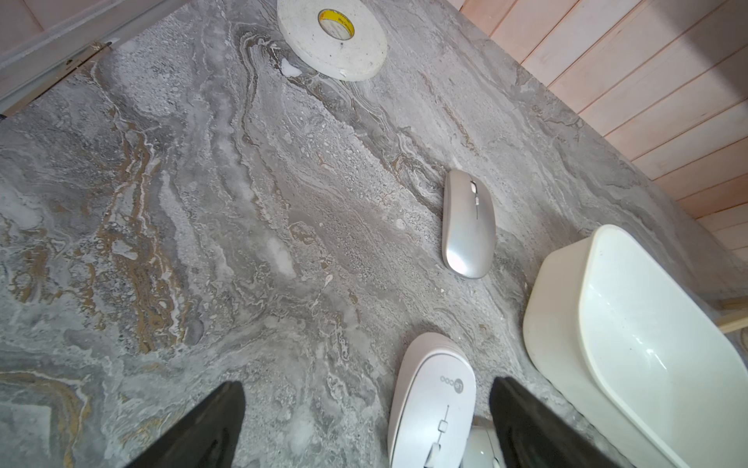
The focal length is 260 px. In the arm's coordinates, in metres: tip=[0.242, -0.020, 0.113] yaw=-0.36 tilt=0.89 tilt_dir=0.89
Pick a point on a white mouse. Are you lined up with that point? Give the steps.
White mouse: at (432, 412)
Where the gripper would land if lowered straight down: (314, 367)
Gap right in the picture ≈ 0.076 m
Gap up in the picture ≈ -0.027 m
Picture right, in the arm's axes = (cos(yaw), sin(yaw)) = (cos(-0.36), sin(-0.36)) = (0.936, -0.352)
Picture up, in the arm's axes = (-sin(yaw), cos(yaw)) = (0.352, 0.936)
Move = gap right × picture right + gap up × picture up = 0.076 × (0.936, -0.352) + (-0.027) × (0.352, 0.936) = (0.062, -0.052) m
New position = tip + move = (0.242, -0.020) + (0.062, -0.052) = (0.304, -0.072) m
Length of the move = √(0.062² + (-0.052)²) = 0.081 m
Lined up (within 0.02 m)? 0.081 ≥ 0.02, so no
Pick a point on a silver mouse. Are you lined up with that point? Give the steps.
Silver mouse: at (468, 223)
Where the gripper would land if lowered straight down: (314, 367)
Gap right in the picture ≈ 0.133 m
Gap up in the picture ≈ 0.113 m
Picture right, in the arm's axes = (cos(yaw), sin(yaw)) = (cos(-0.36), sin(-0.36)) = (0.936, -0.352)
Picture up, in the arm's axes = (-sin(yaw), cos(yaw)) = (0.352, 0.936)
Move = gap right × picture right + gap up × picture up = 0.133 × (0.936, -0.352) + 0.113 × (0.352, 0.936) = (0.164, 0.059) m
New position = tip + move = (0.242, -0.020) + (0.164, 0.059) = (0.406, 0.039) m
Length of the move = √(0.164² + 0.059²) = 0.174 m
Lined up (within 0.02 m)? 0.174 ≥ 0.02, so no
